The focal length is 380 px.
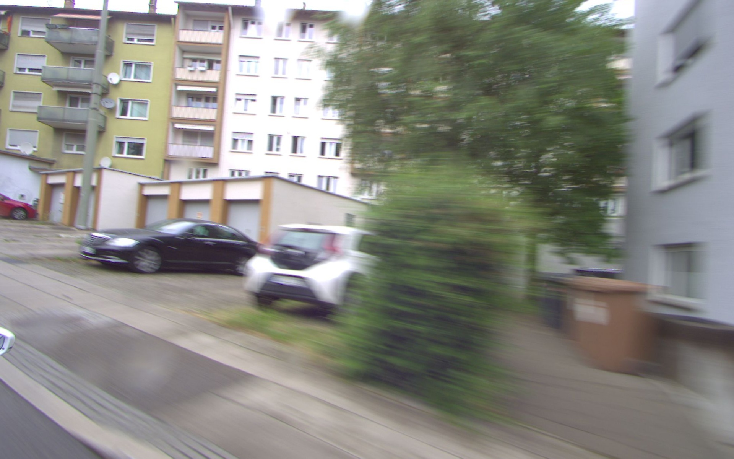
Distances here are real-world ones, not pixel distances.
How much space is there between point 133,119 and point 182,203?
46.5 feet

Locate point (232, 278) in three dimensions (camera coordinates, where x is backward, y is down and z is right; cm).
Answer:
(-1078, 107, -389)

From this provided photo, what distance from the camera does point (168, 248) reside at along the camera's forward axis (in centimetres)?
948

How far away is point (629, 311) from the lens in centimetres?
445

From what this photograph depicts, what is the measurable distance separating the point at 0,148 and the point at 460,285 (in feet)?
125

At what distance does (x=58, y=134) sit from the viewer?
27961mm

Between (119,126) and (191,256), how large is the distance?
24.1 m

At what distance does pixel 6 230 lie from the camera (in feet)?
46.0

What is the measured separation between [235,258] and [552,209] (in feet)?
30.7

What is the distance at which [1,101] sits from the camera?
1109 inches

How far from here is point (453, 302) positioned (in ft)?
10.7

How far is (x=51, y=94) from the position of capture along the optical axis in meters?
28.1

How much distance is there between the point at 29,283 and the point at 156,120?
1004 inches

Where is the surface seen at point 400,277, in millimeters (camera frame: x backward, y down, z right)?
(-3368, 320, 288)

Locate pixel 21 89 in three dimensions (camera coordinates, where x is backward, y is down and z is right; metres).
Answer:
(-28.16, -10.77, -25.92)

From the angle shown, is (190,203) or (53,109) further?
(53,109)

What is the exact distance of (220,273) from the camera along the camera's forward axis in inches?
468

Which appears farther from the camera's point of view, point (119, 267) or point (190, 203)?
point (190, 203)

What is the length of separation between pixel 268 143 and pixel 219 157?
12.1 feet

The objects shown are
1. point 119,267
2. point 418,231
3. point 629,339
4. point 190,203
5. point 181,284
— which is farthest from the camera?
point 190,203

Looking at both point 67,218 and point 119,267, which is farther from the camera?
point 67,218

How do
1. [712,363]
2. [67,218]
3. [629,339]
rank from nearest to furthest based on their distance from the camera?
[712,363], [629,339], [67,218]

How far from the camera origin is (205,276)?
10.4m
